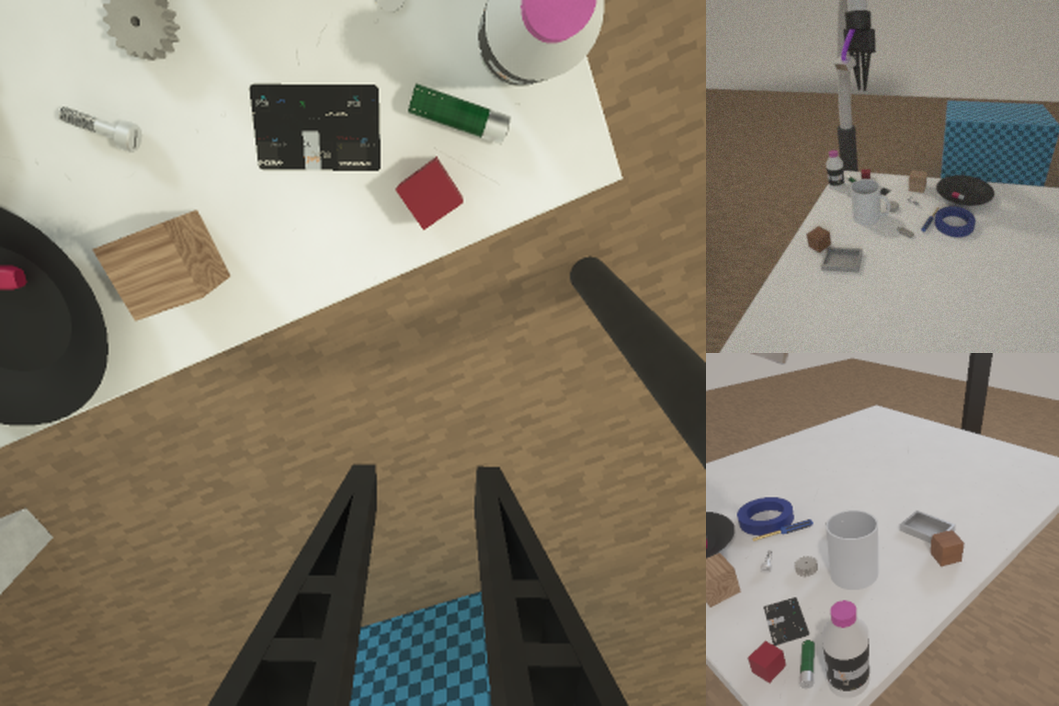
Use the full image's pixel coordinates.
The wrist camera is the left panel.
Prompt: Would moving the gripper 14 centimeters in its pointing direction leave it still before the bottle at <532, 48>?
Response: Yes

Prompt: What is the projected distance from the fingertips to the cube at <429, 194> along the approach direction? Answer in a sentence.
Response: The forward distance from the fingertips along the tool axis to the cube at <429, 194> is 28.5 centimeters.

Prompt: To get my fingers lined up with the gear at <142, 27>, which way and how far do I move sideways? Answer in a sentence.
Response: Measured sideways from the fingers, the position of the gear at <142, 27> is 17.8 centimeters to the left.

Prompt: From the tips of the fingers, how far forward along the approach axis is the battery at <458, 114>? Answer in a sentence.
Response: Ignoring sideways offset, the battery at <458, 114> is ahead of the fingertips along the gripper's pointing direction by 29.9 centimeters.

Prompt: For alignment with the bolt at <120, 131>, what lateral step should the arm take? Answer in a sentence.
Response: The left/right gap between the gripper fingers and the bolt at <120, 131> measures 20.5 centimeters to the left.

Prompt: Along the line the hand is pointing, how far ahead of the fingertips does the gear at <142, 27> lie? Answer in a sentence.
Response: The approach-axis offset between the TCP and the gear at <142, 27> is 30.5 centimeters.

